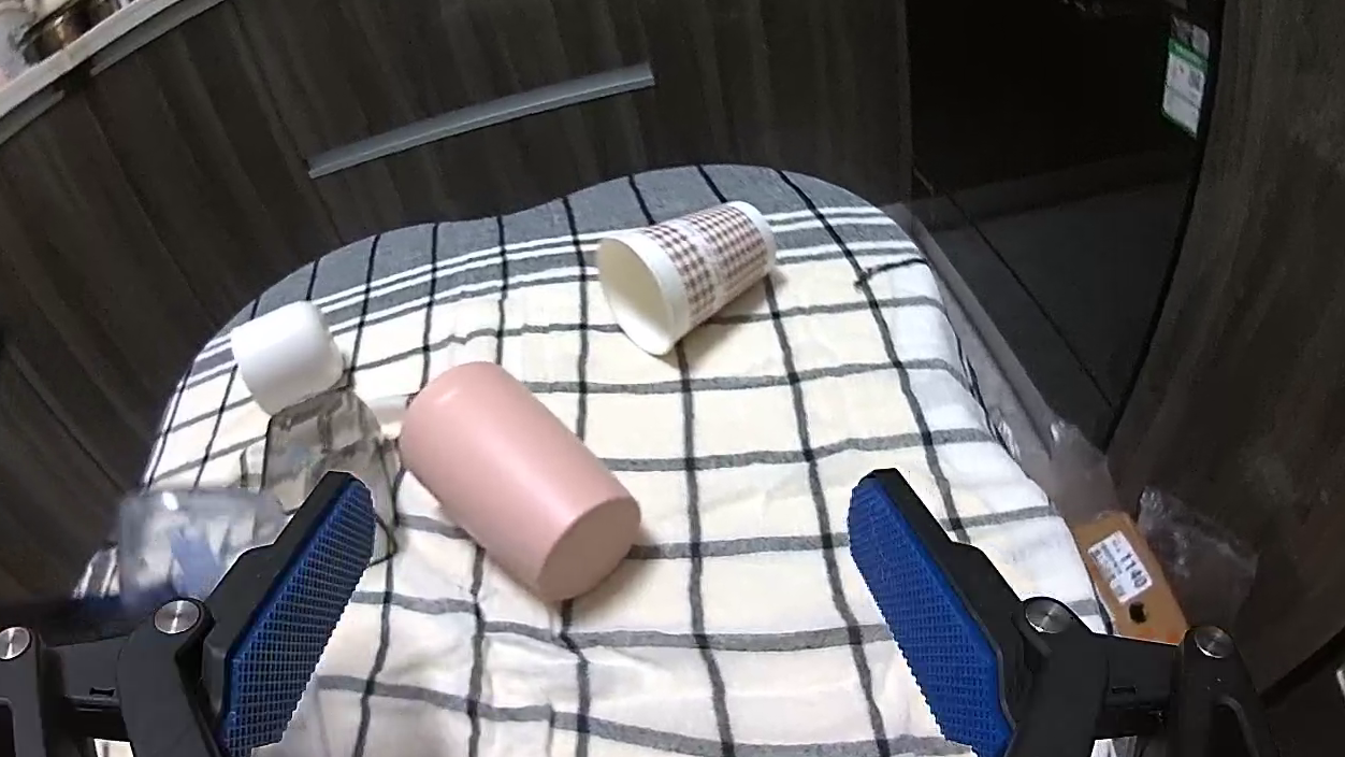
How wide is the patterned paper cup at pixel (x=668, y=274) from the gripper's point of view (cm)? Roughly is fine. Close to 6 cm.
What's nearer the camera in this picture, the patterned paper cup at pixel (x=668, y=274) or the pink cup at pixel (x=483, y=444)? The pink cup is the nearer one.
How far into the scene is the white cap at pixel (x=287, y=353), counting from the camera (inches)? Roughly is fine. 16 in, roughly.
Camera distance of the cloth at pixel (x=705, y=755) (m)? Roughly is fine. 0.21 m from the camera.
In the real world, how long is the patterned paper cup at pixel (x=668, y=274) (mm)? Looks like 107 mm.
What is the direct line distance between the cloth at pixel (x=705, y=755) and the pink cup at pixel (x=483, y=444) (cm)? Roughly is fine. Estimated: 16 cm.
